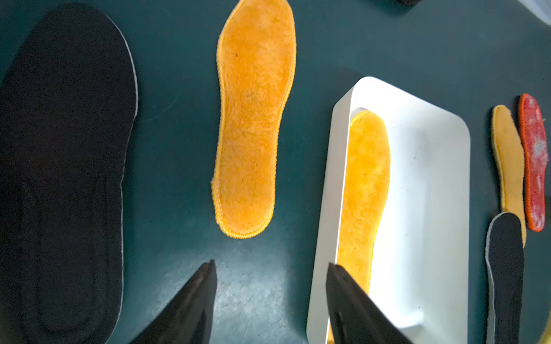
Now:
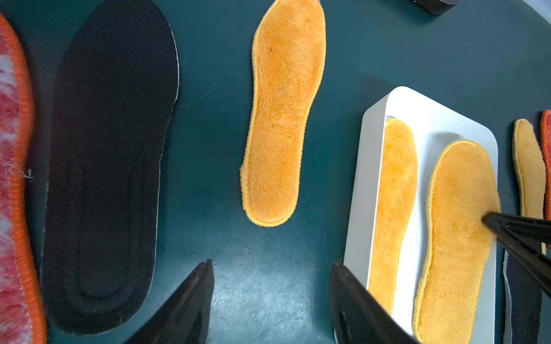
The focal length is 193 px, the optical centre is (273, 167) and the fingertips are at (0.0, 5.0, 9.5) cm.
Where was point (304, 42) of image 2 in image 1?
[272, 43]
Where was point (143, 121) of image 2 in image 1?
[100, 142]
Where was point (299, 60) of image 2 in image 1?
[268, 64]
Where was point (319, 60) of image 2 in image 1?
[289, 62]
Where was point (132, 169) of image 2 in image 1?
[92, 193]
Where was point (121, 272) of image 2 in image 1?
[86, 302]
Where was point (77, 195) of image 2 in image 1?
[32, 226]
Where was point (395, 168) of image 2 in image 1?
[367, 162]
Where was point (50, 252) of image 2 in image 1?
[5, 290]
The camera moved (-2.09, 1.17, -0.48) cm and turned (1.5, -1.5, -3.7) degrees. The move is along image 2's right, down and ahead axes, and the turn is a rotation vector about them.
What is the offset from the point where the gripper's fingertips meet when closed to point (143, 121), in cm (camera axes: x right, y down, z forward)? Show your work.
In image 1: (100, 142)
Lens distortion: small
With the camera's turn undone = (100, 142) rotated by (-1.5, 1.5, 3.7) degrees = (111, 137)
Disparity in x = 111 - 143 = -32 px
Pixels from centre = 111 - 273 = -162 px
Depth = (focal length * move right - pixels from centre * move ahead) / disparity = (193 * (-2.09) - (-162) * (-0.48)) / (-32) = (-403.37 - 77.76) / (-32) = -481.13 / (-32) = 15.0 cm
Right of the camera ≈ -10.1 cm
Down from the camera ≈ -3.4 cm
From the fingertips = (right, down, depth) - fingertips = (-10.1, -3.4, 15.0) - (0.0, 5.0, 9.5) = (-10.1, -8.4, 5.5) cm
If I closed now, would that point be between the fingertips? no
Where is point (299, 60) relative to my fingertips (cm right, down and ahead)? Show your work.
In image 1: (268, 64)
Lens distortion: small
With the camera's turn undone = (268, 64) rotated by (-1.5, 1.5, 3.7) degrees = (279, 70)
Disparity in x = 279 - 299 = -20 px
Pixels from centre = 279 - 273 = 6 px
Depth = (focal length * move right - pixels from centre * move ahead) / disparity = (193 * (-2.09) - 6 * (-0.48)) / (-20) = (-403.37 - (-2.88)) / (-20) = -400.49 / (-20) = 20.0 cm
Right of the camera ≈ 2.7 cm
Down from the camera ≈ -10.3 cm
From the fingertips = (right, down, depth) - fingertips = (2.7, -10.3, 20.0) - (0.0, 5.0, 9.5) = (2.7, -15.3, 10.5) cm
If I closed now, would that point be between the fingertips? no
